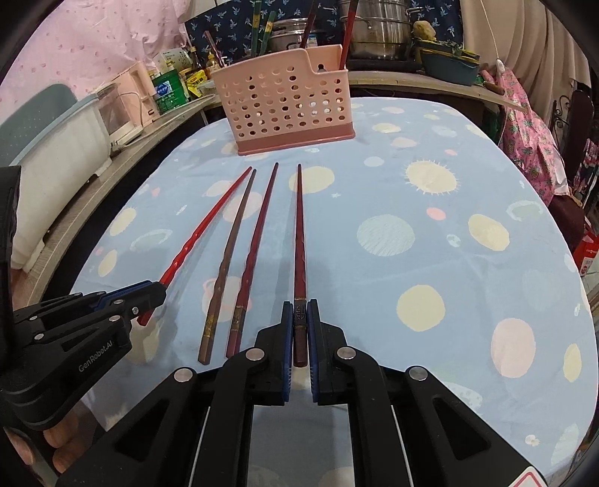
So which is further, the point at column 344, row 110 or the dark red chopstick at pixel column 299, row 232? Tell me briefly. Probably the point at column 344, row 110.
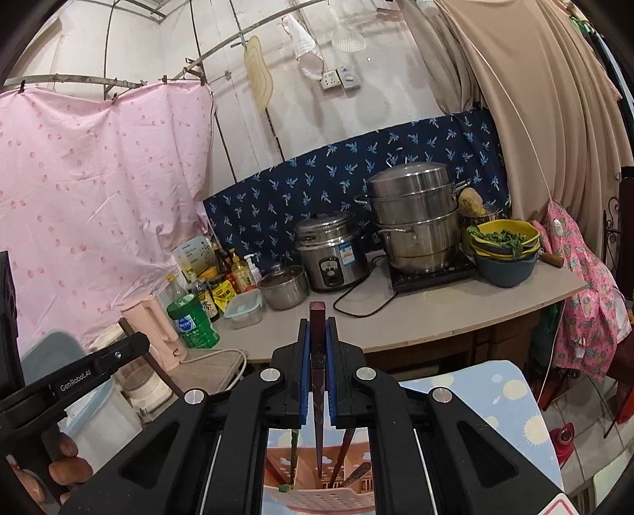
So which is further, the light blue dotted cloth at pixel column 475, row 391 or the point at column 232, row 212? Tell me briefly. Probably the point at column 232, row 212.
